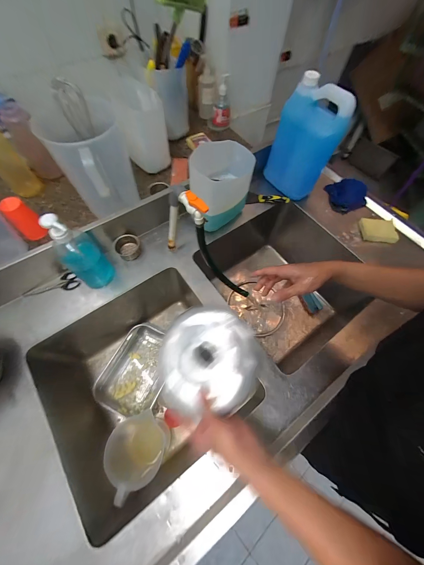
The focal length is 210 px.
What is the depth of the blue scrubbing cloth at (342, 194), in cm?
80.4
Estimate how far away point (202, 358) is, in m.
0.41
